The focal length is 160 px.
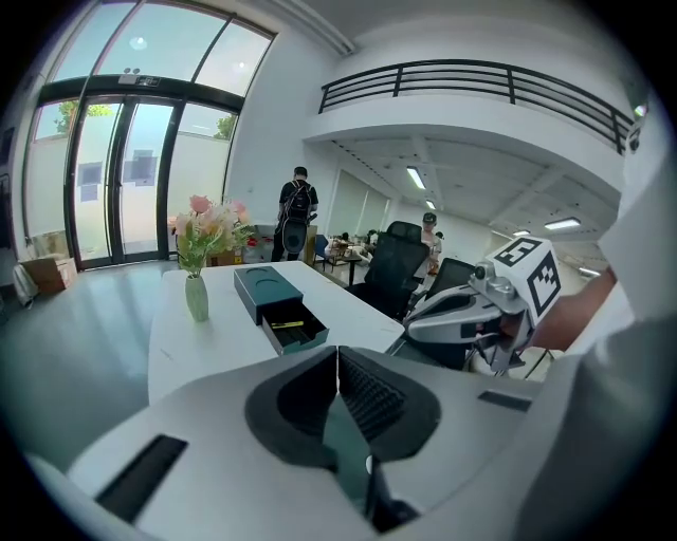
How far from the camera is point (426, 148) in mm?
2108

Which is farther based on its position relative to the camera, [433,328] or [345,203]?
[345,203]

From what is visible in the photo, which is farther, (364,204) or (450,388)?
(364,204)

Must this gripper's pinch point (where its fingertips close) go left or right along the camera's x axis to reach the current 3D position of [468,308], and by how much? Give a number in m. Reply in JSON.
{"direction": "right", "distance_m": 0.140}

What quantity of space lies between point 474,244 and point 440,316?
555.1 centimetres

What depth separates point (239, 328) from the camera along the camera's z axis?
37.2 centimetres

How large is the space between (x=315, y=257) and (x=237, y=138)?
9.524 ft

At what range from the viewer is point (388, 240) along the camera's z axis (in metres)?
1.50

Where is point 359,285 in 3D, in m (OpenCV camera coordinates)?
(0.221, 0.183, 1.601)

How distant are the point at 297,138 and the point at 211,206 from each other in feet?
10.75

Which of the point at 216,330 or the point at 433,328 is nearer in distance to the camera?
the point at 433,328

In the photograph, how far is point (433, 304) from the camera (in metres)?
0.20

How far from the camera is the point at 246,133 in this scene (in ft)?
6.19

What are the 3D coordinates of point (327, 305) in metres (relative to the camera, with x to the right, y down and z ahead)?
(-0.037, 0.142, 0.581)

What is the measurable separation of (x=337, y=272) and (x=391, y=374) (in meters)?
3.66

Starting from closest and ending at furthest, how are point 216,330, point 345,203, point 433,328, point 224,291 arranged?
1. point 433,328
2. point 216,330
3. point 224,291
4. point 345,203

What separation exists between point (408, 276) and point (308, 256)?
2.72m

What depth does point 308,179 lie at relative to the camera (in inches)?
121.01

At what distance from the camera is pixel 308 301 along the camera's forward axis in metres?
0.58

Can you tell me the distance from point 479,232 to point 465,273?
14.277 feet

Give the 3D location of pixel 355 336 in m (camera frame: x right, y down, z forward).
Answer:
(0.056, 0.208, 0.457)

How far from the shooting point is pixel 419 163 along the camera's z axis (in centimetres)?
267.2

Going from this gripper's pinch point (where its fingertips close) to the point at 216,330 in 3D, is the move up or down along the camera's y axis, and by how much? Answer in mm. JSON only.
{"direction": "down", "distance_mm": 108}

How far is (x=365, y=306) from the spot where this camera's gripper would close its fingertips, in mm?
544

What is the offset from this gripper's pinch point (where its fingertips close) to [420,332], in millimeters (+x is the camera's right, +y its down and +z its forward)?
(85, 19, 50)

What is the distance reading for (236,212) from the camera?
1.089 ft

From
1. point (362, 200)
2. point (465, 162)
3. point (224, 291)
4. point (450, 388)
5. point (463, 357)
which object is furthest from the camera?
point (362, 200)
